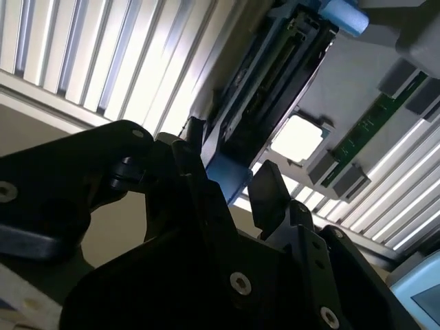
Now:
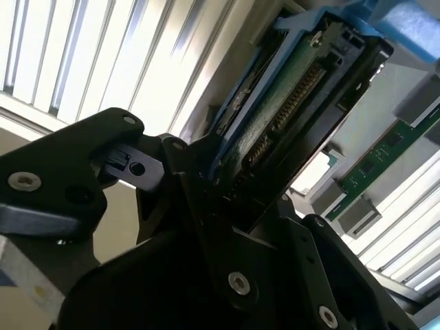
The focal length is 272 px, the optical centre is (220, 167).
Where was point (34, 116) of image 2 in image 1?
[43, 98]
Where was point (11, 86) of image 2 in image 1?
[21, 70]
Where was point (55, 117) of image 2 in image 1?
[63, 97]
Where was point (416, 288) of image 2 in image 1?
[394, 248]
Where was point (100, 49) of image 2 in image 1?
[103, 33]
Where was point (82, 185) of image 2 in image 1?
on the gripper
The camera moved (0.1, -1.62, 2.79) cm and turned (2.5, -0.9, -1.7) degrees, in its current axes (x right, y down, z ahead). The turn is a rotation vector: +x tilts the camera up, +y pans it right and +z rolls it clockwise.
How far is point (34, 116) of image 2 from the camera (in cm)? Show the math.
In image 1: (43, 98)
Lens distortion: small
Corrected for the turn = (43, 98) rotated by (-2.5, 0.9, 1.7) degrees = (53, 106)
Disparity in x = 53 - 34 = 19 px
Pixels from centre = 53 - 220 = -167 px
Depth = (focal length * move right - pixels from centre * move ahead) / disparity = (272 * 0.1 - (-167) * 2.79) / 19 = (27.2 - (-465.93)) / 19 = 493.13 / 19 = 26.0 cm
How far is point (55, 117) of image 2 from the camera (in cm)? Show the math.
In image 1: (63, 97)
Lens distortion: small
Corrected for the turn = (63, 97) rotated by (-2.5, 0.9, 1.7) degrees = (72, 106)
Disparity in x = 72 - 55 = 17 px
Pixels from centre = 72 - 220 = -148 px
Depth = (focal length * move right - pixels from centre * move ahead) / disparity = (272 * 0.1 - (-148) * 2.79) / 17 = (27.2 - (-412.92)) / 17 = 440.12 / 17 = 25.9 cm
